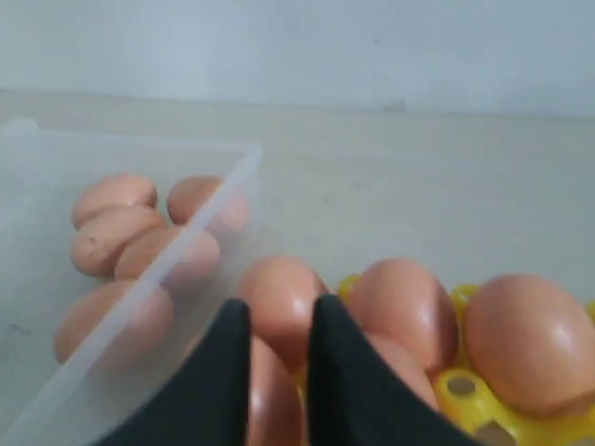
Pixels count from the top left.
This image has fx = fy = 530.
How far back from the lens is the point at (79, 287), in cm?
Close to 34.7 cm.
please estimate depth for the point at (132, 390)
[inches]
That's 10.1 in.
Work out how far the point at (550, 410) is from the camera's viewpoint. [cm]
Roughly 17.8 cm.
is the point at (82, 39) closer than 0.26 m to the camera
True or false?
False
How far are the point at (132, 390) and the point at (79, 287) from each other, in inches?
Around 4.5 in.
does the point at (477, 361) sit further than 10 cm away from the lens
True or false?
True
